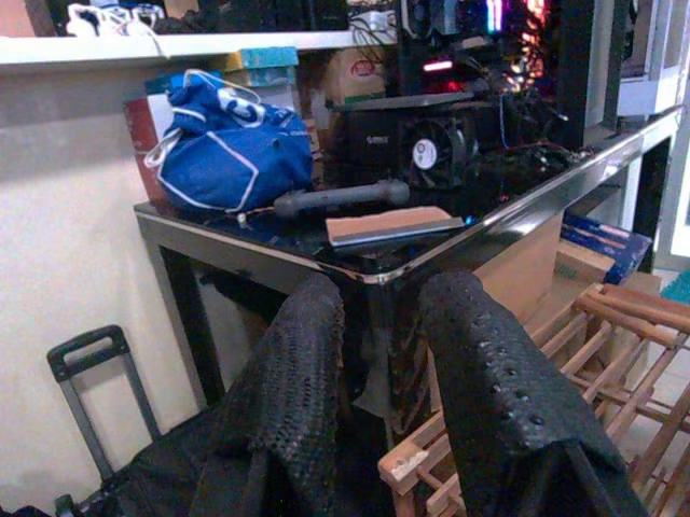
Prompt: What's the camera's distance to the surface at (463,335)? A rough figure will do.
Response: Somewhere near 0.07 m.

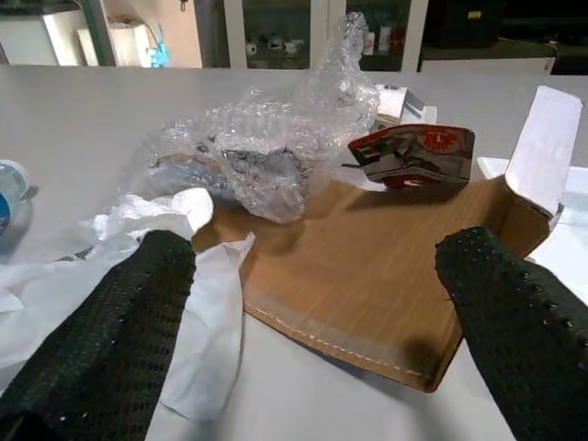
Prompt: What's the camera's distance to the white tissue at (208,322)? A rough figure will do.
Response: Somewhere near 0.16 m.

